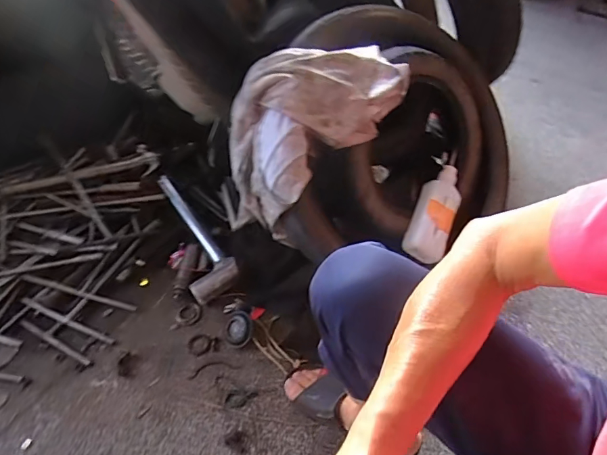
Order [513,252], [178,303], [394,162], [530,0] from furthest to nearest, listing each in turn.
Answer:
1. [530,0]
2. [394,162]
3. [178,303]
4. [513,252]

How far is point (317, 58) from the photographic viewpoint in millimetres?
704

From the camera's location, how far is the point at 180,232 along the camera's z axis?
0.94 meters

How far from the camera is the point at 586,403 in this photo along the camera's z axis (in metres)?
0.38

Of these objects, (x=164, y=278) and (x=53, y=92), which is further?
(x=53, y=92)

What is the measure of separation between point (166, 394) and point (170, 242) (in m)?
0.31

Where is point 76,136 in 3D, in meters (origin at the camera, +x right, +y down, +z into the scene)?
(-0.517, -0.210, 1.070)

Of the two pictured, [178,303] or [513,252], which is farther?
[178,303]

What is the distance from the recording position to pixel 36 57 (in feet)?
3.16

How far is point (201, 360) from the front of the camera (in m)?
0.80

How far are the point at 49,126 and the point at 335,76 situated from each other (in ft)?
2.28

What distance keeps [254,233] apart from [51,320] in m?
0.38

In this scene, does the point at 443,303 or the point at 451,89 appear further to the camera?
the point at 451,89

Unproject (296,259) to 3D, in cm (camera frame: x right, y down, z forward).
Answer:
(-1.0, 5.7, 80.1)

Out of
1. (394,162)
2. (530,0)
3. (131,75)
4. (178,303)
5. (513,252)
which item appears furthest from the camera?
(530,0)

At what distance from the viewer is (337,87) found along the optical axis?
69.9 cm

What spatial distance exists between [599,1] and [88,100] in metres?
2.36

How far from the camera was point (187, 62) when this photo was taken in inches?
29.81

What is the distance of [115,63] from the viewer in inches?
36.67

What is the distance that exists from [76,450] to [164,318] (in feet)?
0.76

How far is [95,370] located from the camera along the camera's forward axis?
31.15 inches

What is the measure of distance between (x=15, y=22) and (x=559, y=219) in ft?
3.43

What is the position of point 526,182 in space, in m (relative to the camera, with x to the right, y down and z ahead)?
(0.616, -0.126, 1.145)
